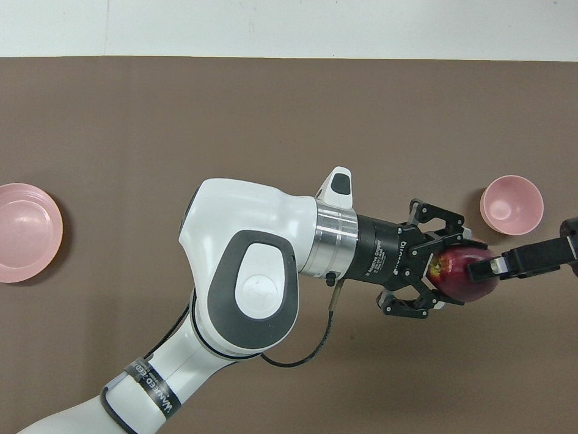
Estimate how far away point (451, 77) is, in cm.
92.8
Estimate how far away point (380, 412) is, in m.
0.83
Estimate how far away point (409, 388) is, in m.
0.84
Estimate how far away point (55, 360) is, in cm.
82.3
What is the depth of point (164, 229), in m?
0.88
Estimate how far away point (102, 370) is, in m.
0.82
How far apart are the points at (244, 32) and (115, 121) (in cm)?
34.5
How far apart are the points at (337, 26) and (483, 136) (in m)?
0.40
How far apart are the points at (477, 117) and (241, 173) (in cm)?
53.4
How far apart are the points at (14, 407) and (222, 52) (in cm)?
84.2
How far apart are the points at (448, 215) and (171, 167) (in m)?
0.60
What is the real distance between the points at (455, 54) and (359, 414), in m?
0.80
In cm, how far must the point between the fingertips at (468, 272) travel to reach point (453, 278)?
4.5
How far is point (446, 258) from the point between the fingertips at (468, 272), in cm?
4.8
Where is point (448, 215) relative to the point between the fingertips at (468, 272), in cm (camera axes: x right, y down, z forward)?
-4.1, -7.1, -4.0
